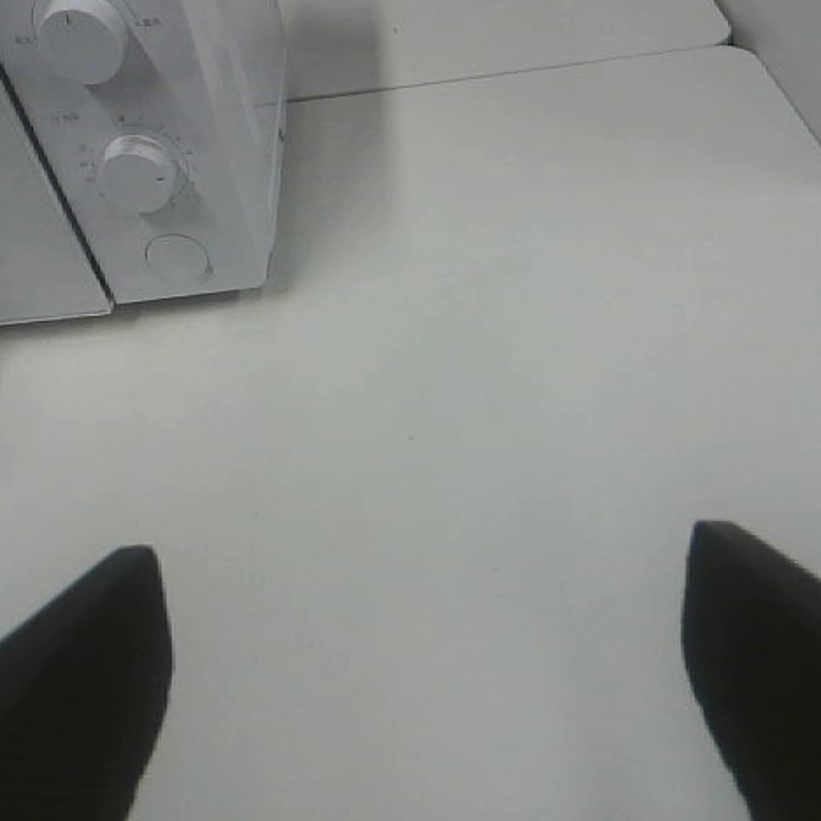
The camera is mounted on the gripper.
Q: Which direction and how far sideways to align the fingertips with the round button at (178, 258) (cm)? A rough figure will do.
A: Left by 12 cm
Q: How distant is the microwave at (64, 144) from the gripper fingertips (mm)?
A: 389 mm
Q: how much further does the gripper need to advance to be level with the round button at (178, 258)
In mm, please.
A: 382 mm
